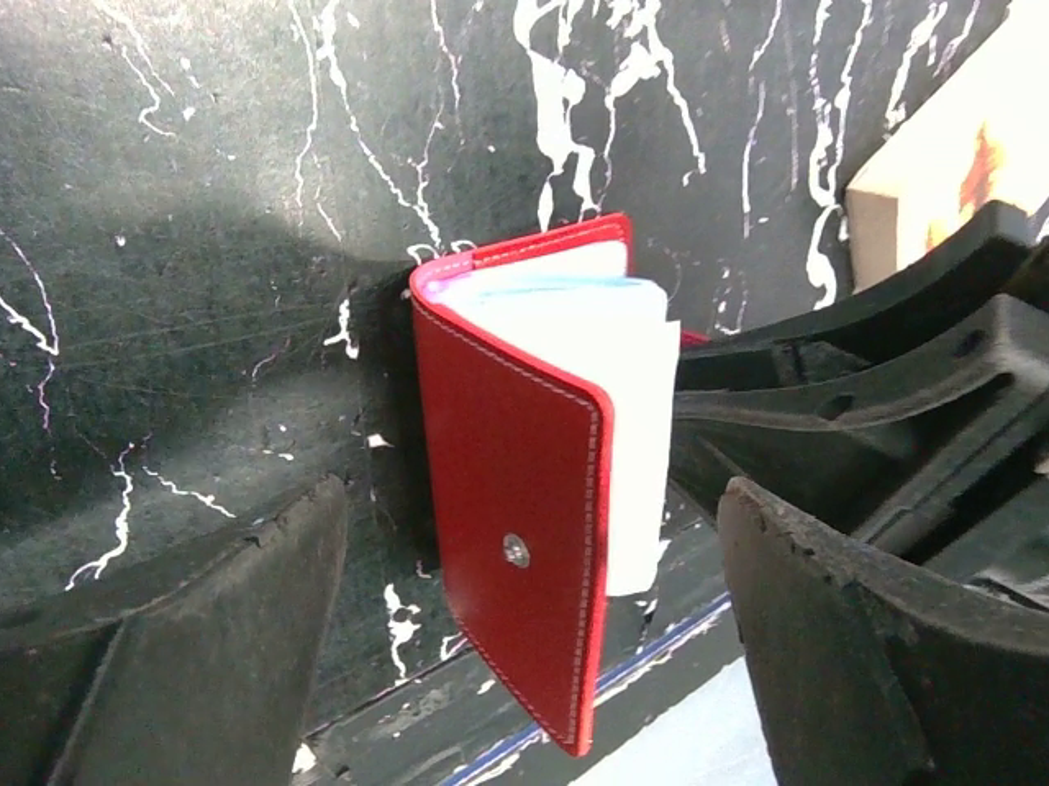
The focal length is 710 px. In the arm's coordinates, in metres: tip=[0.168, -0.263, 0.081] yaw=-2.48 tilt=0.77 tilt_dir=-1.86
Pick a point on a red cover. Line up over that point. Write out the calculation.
Red cover: pixel (517, 418)
Where the gripper would land: (460, 435)
Offset right in the picture ~ 0.004 m
Offset up in the picture ~ 0.011 m
Picture right, in the arm's axes = (cos(yaw), sin(yaw)) = (cos(-2.48), sin(-2.48)) = (-0.789, -0.614)
Picture up, in the arm's axes = (-sin(yaw), cos(yaw)) = (0.614, -0.789)
Move = offset right * picture right + offset up * picture up = 0.004 * (-0.789, -0.614) + 0.011 * (0.614, -0.789) = (0.004, -0.011) m
Target = tip + move = (0.168, -0.263) + (0.004, -0.011) = (0.172, -0.274) m
Length of the move = sqrt(0.004**2 + (-0.011)**2) = 0.012 m
Already lined up (within 0.02 m)? 0.012 < 0.02, so yes
